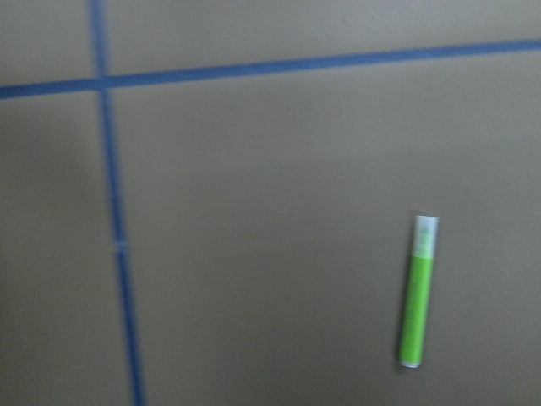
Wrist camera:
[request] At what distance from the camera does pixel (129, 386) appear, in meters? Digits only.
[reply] 0.334
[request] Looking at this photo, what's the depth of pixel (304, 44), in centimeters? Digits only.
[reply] 33.1
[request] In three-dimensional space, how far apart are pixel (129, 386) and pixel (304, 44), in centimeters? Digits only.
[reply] 32.6
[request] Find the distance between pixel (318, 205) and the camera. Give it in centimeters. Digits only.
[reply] 33.9
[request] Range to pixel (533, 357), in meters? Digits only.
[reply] 0.360
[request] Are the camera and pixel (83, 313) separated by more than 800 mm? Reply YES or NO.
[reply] NO.
